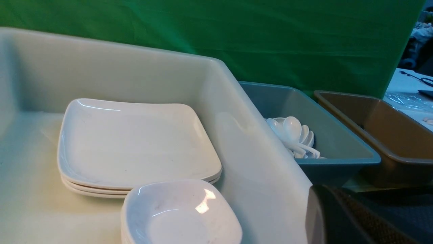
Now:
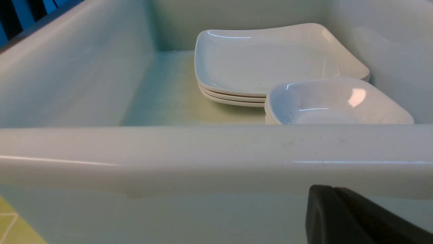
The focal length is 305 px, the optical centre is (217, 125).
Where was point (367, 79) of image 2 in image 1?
[219, 174]
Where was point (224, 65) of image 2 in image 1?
[92, 144]
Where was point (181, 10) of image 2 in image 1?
[52, 75]
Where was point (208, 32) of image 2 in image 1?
[80, 102]
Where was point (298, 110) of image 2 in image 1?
[152, 214]
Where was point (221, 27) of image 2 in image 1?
[96, 96]
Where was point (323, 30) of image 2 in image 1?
[191, 113]
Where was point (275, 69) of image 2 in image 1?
[143, 153]
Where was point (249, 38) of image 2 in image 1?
[124, 111]
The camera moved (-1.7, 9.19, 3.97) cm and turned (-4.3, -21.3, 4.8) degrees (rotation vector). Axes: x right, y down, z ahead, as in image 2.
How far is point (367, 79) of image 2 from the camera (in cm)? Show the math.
Match in image 1: (219, 174)
Lens distortion: small
Without the rotation = (219, 174) rotated by (4.3, 21.3, -4.8) degrees = (341, 148)
Parallax in y = 148 - 79 = 69 px
Pixels from centre = 148 - 125 = 23 px
Depth = (focal length × move down - pixels from centre × move ahead) / parallax = (305 × 9.19 - 23 × 3.97) / 69 = (2802.95 - 91.31) / 69 = 2711.64 / 69 = 39.3 cm
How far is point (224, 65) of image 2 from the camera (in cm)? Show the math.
Match in image 1: (92, 144)
Lens distortion: small
Without the rotation = (92, 144) rotated by (4.3, 21.3, -4.8) degrees = (213, 125)
Parallax in y = 125 - 65 = 60 px
Pixels from centre = 125 - 125 = 0 px
Depth = (focal length × move down - pixels from centre × move ahead) / parallax = (305 × 9.19 - 0 × 3.97) / 60 = (2802.95 - 0) / 60 = 2802.95 / 60 = 46.7 cm
